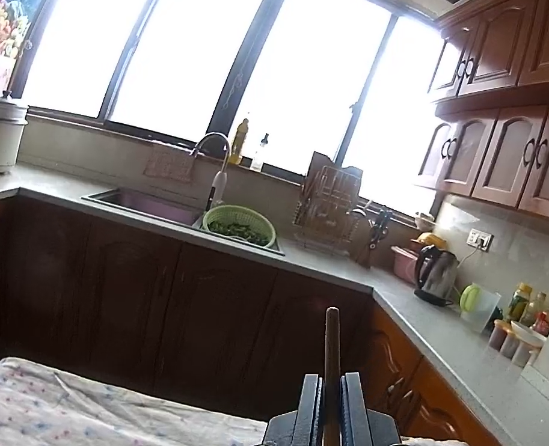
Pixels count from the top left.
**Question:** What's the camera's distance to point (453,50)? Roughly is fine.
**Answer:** 1.6 m.

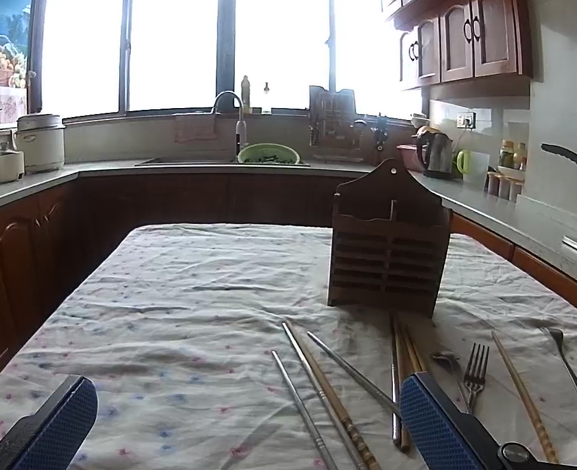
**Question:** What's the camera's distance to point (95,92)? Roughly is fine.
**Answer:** 2.1 m.

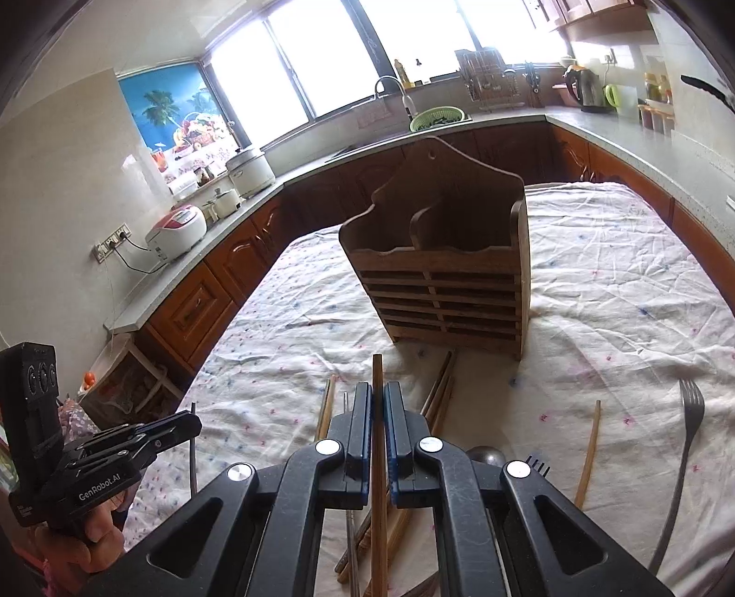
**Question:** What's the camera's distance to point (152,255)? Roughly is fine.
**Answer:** 1.2 m.

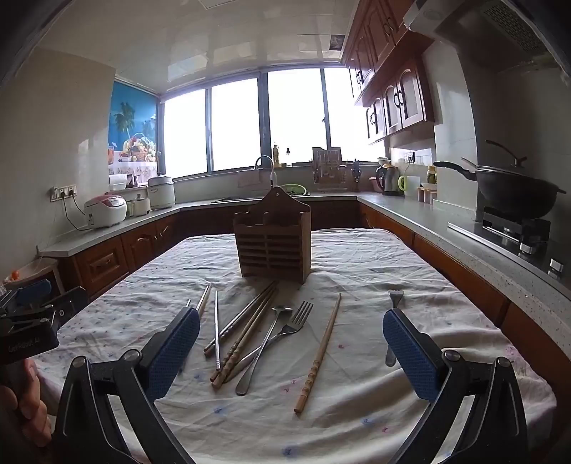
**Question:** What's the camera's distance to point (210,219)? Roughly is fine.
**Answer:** 1.7 m.

